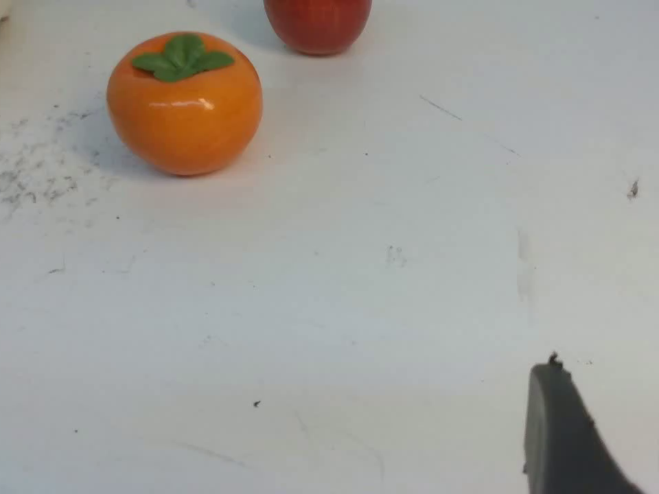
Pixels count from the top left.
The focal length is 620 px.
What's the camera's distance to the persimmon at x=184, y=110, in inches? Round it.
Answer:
Roughly 13 in.
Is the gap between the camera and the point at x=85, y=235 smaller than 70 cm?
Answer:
Yes
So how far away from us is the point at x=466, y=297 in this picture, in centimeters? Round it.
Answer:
That's 29 cm.
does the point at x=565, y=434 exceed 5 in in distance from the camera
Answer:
No
